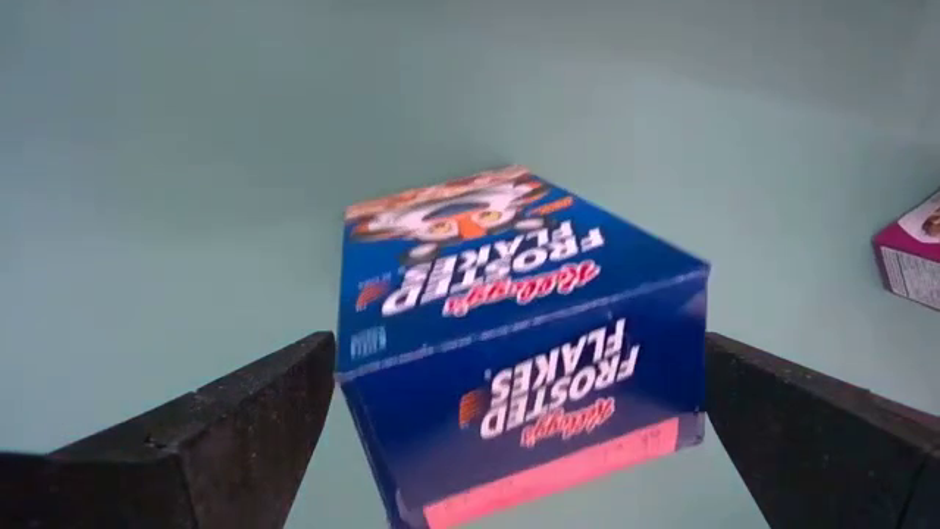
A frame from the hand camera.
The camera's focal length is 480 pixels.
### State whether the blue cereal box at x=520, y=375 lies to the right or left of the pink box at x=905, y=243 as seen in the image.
Left.

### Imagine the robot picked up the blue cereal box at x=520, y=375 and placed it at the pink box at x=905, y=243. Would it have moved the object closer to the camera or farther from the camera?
Farther.

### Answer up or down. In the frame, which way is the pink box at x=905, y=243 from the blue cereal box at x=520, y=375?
Up.

